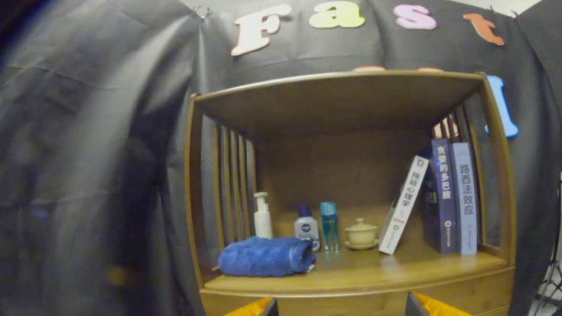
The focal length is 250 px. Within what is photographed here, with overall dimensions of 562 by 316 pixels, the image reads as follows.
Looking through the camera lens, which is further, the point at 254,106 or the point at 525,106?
the point at 525,106

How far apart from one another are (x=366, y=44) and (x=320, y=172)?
23.93 inches

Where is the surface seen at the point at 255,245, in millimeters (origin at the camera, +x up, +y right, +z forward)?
(-189, -55, 460)

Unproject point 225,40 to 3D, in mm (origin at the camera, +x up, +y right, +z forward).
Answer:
(630, -291, 1030)

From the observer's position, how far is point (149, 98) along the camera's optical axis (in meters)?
0.80

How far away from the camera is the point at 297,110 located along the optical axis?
56.7cm

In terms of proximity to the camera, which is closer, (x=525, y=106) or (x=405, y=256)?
(x=405, y=256)

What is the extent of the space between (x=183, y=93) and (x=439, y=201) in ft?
3.21

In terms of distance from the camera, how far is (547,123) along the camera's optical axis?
0.58 m

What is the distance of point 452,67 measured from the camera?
748mm

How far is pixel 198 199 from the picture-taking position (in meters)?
0.44

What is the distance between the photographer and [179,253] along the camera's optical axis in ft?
2.53

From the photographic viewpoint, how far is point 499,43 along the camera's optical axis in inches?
28.50

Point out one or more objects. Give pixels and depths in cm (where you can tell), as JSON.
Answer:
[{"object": "tripod", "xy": [554, 278]}, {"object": "wooden cabinet", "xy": [352, 278], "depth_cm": 35.2}, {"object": "lidded cup", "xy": [361, 232], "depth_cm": 54.8}, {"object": "rolled blue towel", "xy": [266, 257], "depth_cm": 41.4}, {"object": "white pump bottle", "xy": [262, 216], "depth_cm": 62.2}]

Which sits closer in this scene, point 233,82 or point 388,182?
point 388,182

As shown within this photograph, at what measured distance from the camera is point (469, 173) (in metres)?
0.39

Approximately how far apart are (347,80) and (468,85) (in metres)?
0.24

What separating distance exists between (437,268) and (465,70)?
872mm
